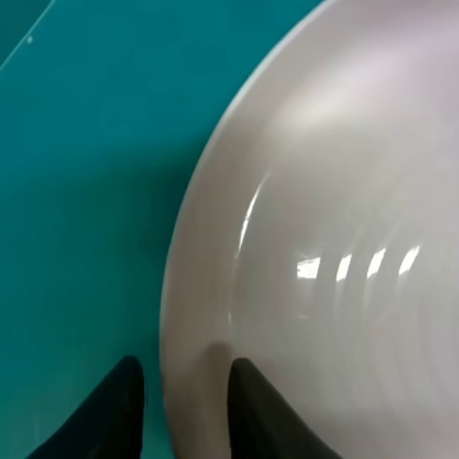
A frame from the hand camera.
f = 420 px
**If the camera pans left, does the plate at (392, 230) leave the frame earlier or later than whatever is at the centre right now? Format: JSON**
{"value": "earlier"}

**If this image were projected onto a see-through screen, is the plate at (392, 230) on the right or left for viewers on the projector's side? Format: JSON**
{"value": "right"}

